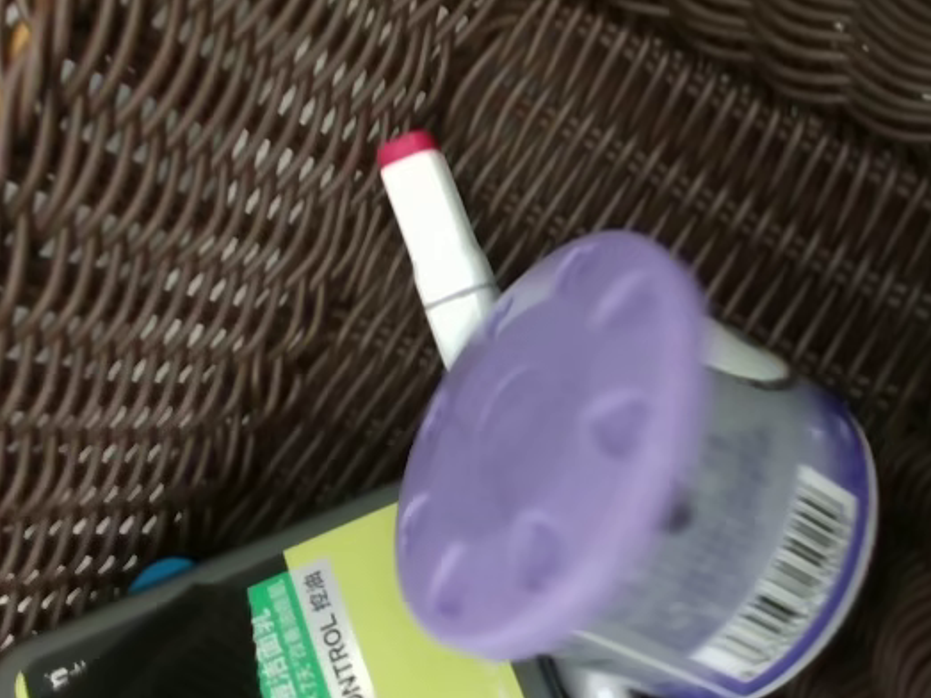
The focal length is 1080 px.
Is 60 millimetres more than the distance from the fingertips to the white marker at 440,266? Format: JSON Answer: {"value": false}
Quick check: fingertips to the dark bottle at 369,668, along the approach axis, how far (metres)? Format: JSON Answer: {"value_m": 0.049}
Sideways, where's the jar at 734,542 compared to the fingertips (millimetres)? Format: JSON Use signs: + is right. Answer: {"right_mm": 19}
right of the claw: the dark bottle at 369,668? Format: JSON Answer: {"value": false}
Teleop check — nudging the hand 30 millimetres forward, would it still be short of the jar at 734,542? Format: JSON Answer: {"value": false}
